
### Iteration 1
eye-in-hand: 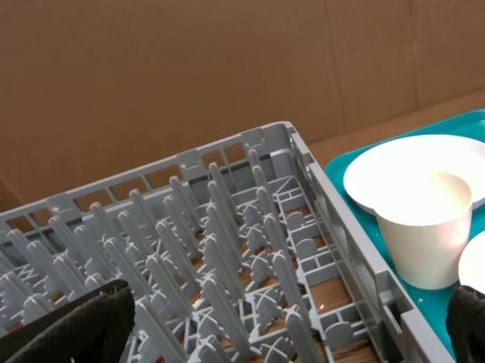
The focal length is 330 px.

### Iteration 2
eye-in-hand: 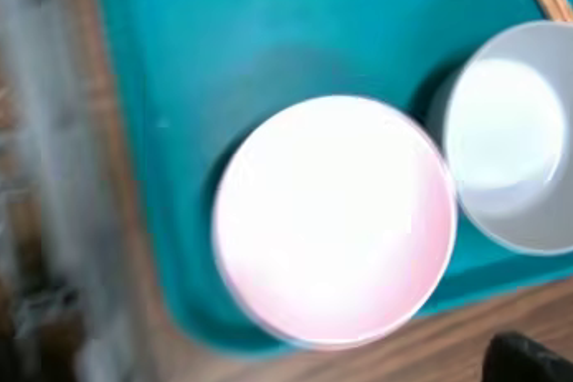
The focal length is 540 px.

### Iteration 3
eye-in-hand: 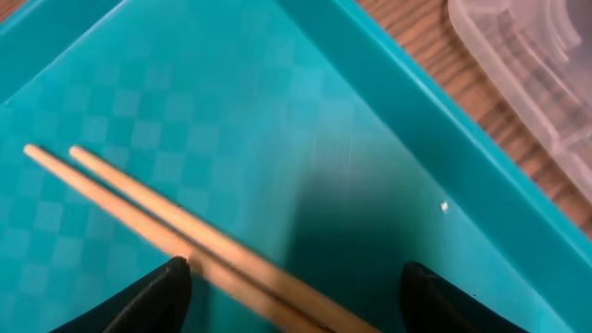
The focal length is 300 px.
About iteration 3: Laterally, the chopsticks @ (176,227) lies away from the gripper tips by 4.4 cm left.
